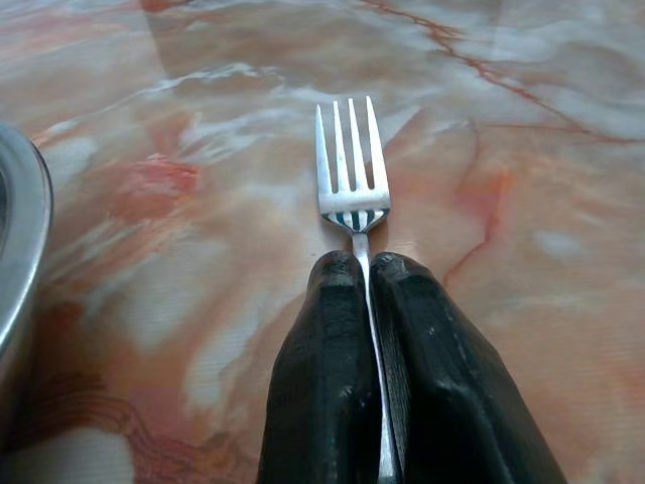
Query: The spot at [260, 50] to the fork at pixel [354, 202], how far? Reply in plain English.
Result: Between the spot at [260, 50] and the fork at pixel [354, 202], the distance is 6.1 inches.
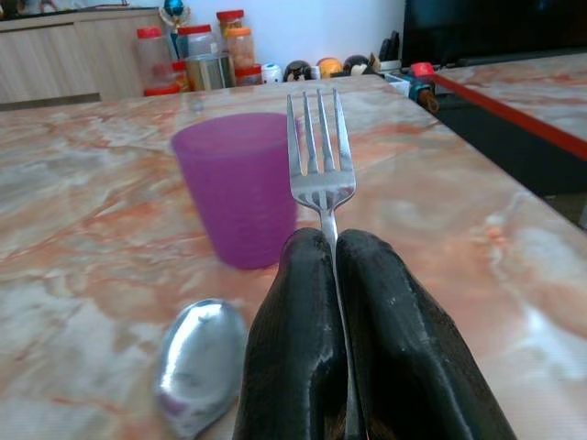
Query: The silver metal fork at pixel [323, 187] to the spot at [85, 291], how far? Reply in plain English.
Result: Between the silver metal fork at pixel [323, 187] and the spot at [85, 291], the distance is 6.6 inches.
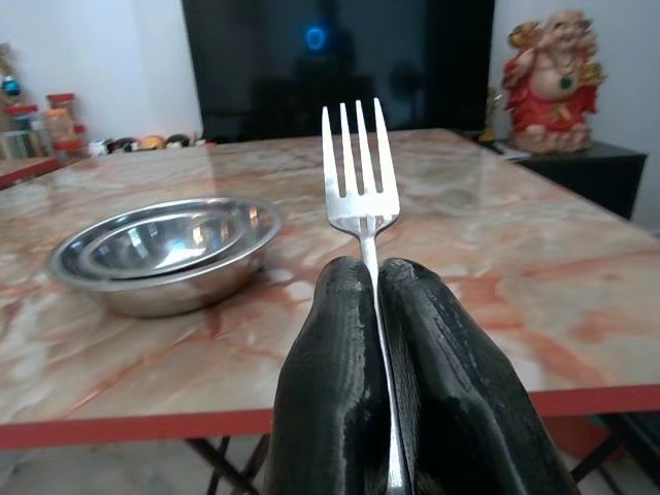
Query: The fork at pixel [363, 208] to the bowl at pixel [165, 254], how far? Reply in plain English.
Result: Between the fork at pixel [363, 208] and the bowl at pixel [165, 254], the distance is 9.6 inches.
